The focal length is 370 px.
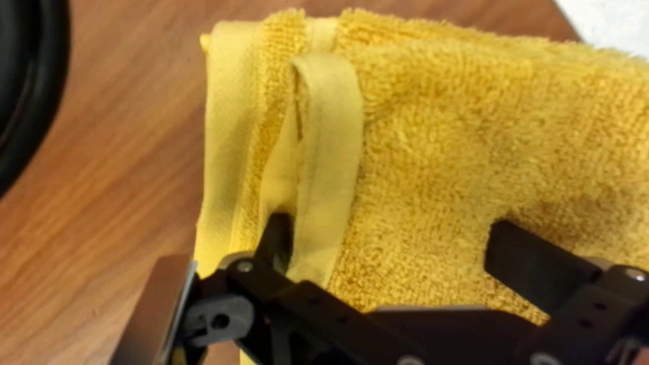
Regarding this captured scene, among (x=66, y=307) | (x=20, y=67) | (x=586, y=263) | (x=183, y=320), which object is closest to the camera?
(x=183, y=320)

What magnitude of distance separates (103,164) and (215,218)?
0.068 metres

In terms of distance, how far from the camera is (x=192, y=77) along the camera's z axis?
0.164 m

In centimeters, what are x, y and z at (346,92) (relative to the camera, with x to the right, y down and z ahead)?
(0.7, -3.3, 13.3)

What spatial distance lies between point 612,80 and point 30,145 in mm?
248

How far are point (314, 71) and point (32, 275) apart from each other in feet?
0.658

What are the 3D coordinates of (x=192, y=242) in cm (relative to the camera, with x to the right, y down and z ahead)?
(-6.9, 3.0, 19.2)

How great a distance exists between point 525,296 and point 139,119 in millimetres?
178

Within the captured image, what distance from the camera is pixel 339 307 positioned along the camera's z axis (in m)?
0.088

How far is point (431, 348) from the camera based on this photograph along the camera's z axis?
8.2cm

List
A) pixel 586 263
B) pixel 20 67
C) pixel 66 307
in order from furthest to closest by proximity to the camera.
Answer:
1. pixel 66 307
2. pixel 20 67
3. pixel 586 263

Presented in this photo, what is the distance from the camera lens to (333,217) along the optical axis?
148mm

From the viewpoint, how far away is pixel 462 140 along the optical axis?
0.139 metres

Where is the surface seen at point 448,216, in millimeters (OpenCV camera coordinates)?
(49, 13, 148)

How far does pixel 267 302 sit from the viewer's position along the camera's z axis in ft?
0.310

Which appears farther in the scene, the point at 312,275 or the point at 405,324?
the point at 312,275

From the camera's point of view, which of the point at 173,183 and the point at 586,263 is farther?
the point at 173,183

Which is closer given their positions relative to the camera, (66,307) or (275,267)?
(275,267)

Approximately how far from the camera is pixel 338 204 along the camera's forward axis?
0.147 metres

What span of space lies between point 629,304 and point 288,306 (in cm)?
8.3

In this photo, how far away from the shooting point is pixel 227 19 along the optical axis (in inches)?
6.12

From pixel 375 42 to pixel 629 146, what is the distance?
0.096 meters

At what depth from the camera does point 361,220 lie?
152mm
